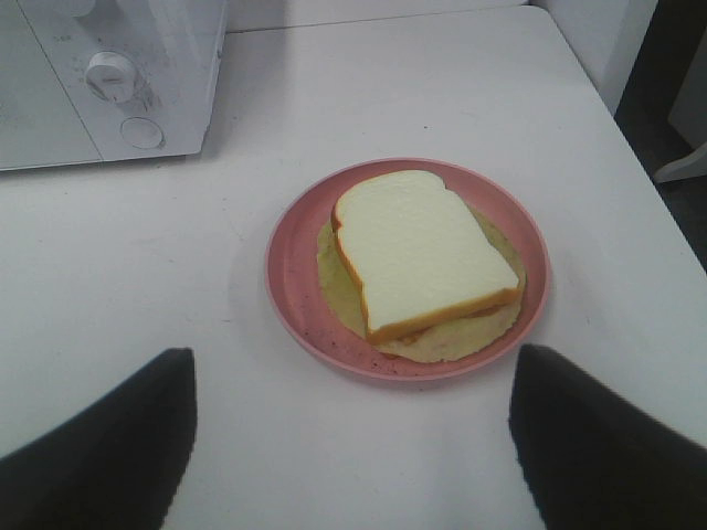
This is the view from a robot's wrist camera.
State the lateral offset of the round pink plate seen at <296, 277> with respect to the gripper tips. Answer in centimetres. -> Close to 4 centimetres to the left.
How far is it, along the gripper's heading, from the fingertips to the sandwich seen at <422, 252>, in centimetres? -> 25 centimetres in the pointing direction.
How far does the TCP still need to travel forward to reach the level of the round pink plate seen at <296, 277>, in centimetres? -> Around 29 centimetres to go.
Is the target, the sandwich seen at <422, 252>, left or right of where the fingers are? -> The sandwich seen at <422, 252>? right.
